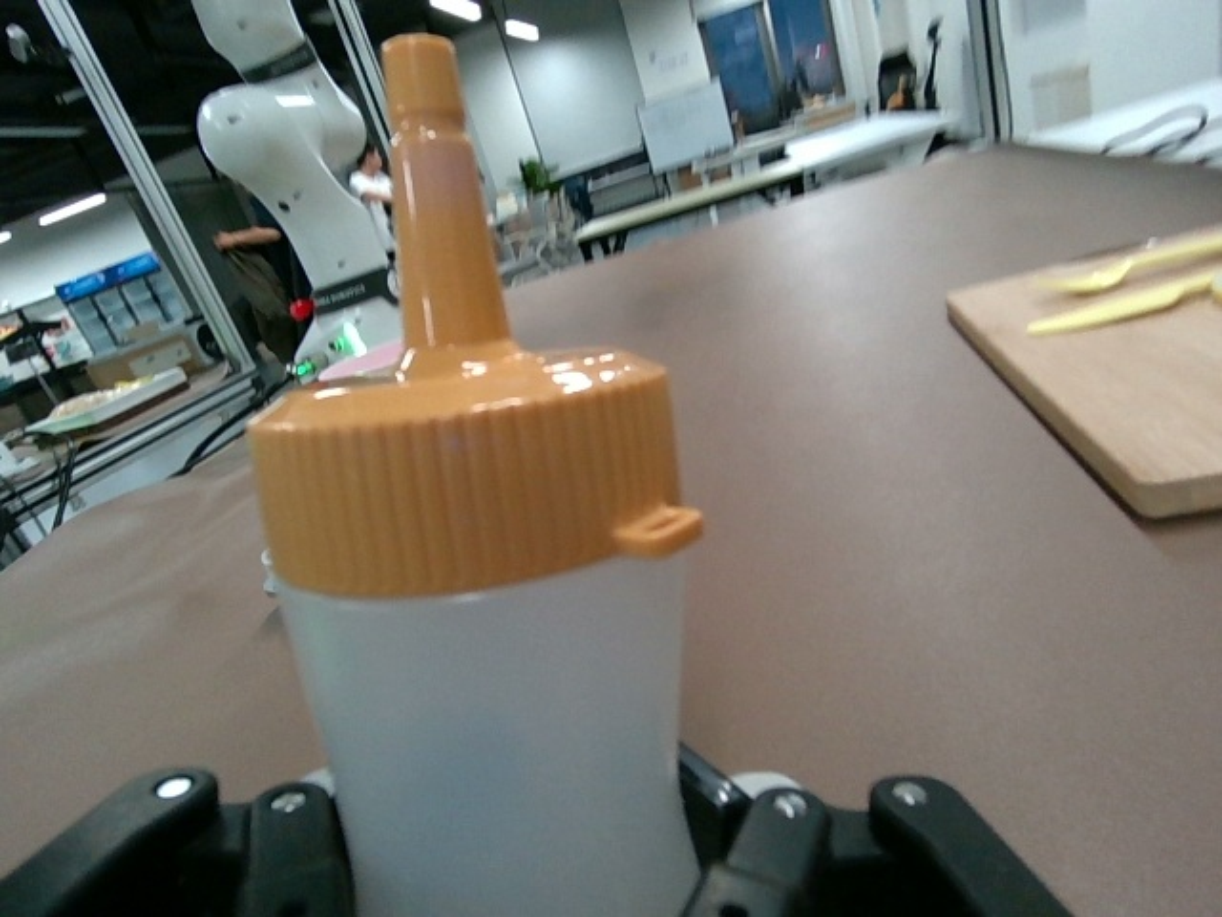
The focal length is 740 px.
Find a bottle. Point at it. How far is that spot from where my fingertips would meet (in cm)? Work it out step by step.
Where the fingertips would meet: at (567, 730), depth ≈ 16.4 cm
Bottle: at (478, 524), depth ≈ 7.9 cm
Ahead = object depth − fingertip depth = 7.9 − 16.4 = -8.5 cm
Right of the fingertips ≈ -0.4 cm
Down from the fingertips ≈ -5.3 cm
Distance = √(ahead² + right² + down²) = √((-8.5)² + (-0.4)² + (-5.3)²) = 10.0 cm
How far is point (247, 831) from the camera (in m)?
0.10
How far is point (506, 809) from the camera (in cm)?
9.0
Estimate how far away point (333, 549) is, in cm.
8.2
